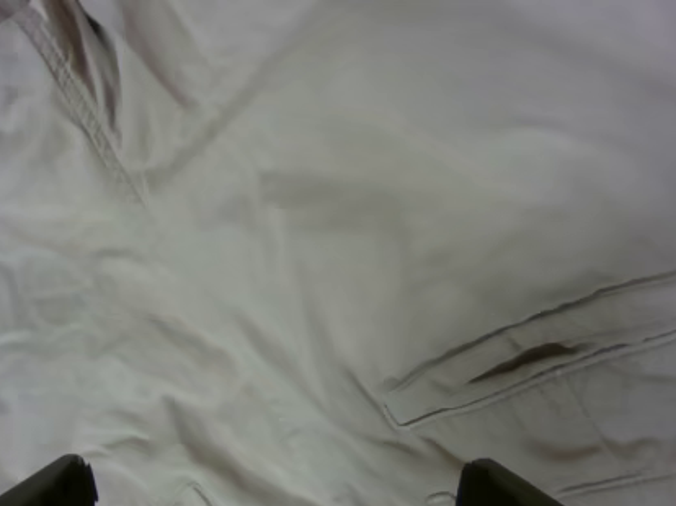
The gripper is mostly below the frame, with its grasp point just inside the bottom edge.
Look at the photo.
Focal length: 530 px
**Question:** What is the fingertip distance to the welt pocket at pixel (650, 310) (centimeters)?
**Answer:** I estimate 19.8 centimeters.

